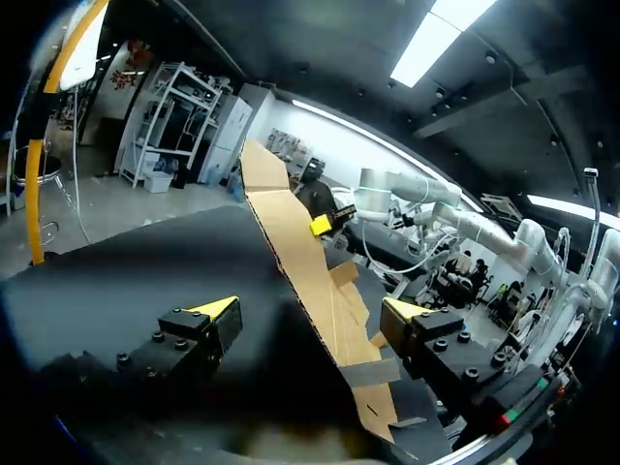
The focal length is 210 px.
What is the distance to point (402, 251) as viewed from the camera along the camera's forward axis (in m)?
1.746

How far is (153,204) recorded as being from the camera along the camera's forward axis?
6.361ft

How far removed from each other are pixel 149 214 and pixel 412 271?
102.26 inches

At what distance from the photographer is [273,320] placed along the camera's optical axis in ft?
1.034

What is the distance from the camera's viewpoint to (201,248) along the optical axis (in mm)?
406

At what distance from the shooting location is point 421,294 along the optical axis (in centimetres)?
190.4

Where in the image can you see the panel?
(292,233)

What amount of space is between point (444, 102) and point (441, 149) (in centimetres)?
197.5

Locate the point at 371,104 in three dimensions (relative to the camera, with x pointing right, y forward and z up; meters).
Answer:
(1.424, 4.094, 2.934)

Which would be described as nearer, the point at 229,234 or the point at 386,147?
the point at 229,234

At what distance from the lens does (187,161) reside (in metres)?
2.963

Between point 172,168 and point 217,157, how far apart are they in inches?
48.52

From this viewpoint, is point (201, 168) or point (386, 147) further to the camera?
point (386, 147)

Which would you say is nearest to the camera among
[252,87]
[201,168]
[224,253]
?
[224,253]

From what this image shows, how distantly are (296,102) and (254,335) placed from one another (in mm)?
5240

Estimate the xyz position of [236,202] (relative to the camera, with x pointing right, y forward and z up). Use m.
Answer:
(-1.393, 3.624, 0.454)

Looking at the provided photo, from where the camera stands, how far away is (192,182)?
3.454 m

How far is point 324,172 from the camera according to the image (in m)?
4.837
